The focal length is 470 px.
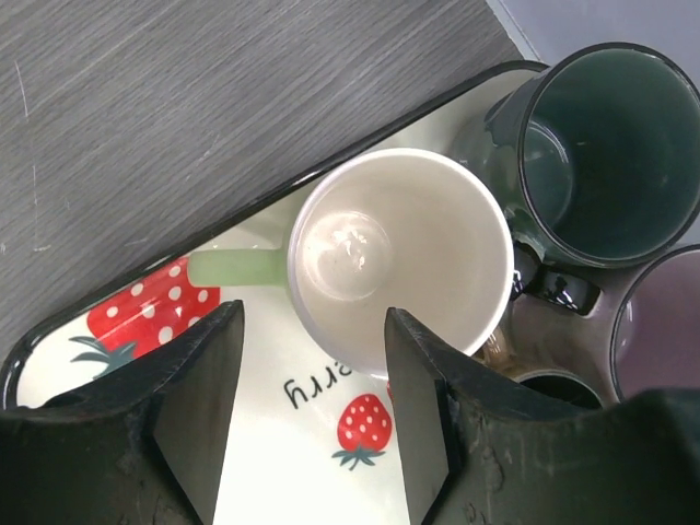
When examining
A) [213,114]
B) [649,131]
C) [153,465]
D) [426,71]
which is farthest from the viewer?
[426,71]

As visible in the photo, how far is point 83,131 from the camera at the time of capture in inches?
9.33

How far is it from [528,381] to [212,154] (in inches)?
7.49

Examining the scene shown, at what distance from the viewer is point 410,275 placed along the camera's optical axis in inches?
8.83

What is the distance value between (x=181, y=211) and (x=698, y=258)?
0.248 m

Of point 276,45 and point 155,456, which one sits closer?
point 155,456

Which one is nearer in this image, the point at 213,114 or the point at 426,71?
the point at 213,114

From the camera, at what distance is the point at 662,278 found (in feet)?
0.859

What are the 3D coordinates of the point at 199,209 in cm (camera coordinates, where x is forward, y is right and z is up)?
(25.1, -8.2, 2.9)

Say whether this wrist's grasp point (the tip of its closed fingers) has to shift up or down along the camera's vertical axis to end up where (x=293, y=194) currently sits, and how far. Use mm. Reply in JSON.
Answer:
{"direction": "up", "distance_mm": 54}

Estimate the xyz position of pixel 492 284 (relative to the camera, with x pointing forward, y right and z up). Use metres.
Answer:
(0.178, 0.052, -0.008)

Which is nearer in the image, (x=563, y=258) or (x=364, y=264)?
(x=563, y=258)

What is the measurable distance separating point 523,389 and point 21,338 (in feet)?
0.781

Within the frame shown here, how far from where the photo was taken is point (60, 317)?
22.4cm

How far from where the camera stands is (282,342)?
10.22 inches

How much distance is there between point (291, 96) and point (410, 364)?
0.646ft

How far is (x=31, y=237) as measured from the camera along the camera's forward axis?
0.766 ft

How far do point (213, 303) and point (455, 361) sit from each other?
0.587 feet

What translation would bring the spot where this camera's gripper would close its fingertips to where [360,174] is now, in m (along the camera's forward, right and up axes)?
(0.030, 0.016, 0.050)

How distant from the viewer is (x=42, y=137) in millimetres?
233

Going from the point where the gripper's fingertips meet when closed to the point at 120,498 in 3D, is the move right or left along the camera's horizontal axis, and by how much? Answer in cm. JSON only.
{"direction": "left", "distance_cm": 1.8}

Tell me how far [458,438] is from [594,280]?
17.3cm

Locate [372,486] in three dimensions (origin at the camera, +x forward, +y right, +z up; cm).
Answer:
(27.5, 1.3, -13.0)

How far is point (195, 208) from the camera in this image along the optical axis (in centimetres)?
25.1

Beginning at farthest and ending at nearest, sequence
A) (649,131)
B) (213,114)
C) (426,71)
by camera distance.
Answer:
1. (426,71)
2. (213,114)
3. (649,131)

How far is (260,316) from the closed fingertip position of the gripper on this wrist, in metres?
0.113

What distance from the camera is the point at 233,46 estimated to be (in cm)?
25.2
